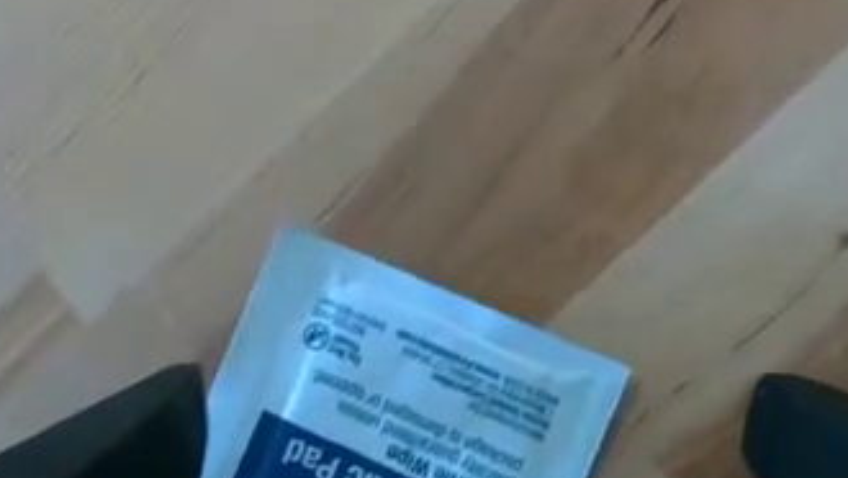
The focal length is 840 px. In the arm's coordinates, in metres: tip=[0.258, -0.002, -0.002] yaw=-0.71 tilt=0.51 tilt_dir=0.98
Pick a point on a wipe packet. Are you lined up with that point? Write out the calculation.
Wipe packet: at (412, 412)
Where the gripper would land: (499, 412)
Error right in the picture ≈ -0.011 m
Error up in the picture ≈ -0.001 m
Picture right, in the arm's axes = (cos(yaw), sin(yaw)) = (cos(-0.71), sin(-0.71)) = (0.758, -0.652)
Picture up, in the arm's axes = (-sin(yaw), cos(yaw)) = (0.652, 0.758)
Move = error right × picture right + error up × picture up = -0.011 × (0.758, -0.652) + (-0.001) × (0.652, 0.758) = (-0.009, 0.006) m
Goal = tip + move = (0.258, -0.002) + (-0.009, 0.006) = (0.249, 0.004) m
Length of the move = √((-0.009)² + 0.006²) = 0.011 m
Lined up (within 0.02 m)? 0.011 < 0.02, so yes
